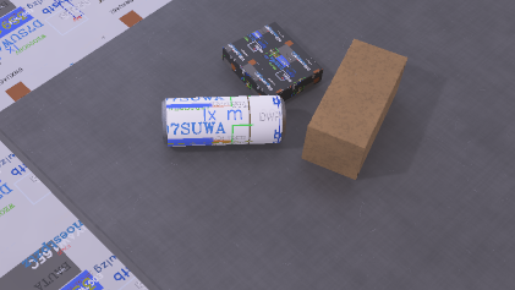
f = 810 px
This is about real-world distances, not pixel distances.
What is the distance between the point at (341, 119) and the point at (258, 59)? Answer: 14.8 cm.
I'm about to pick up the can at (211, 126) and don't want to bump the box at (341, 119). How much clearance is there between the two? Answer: 2.3 cm.
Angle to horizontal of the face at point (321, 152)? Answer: 90 degrees.
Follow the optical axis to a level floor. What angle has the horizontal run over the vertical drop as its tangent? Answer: 36 degrees.
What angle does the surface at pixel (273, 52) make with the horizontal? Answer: 0 degrees.
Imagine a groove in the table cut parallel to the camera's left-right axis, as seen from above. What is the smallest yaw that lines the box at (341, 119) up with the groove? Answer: 66 degrees.
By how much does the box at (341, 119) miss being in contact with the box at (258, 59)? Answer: 2.2 cm.
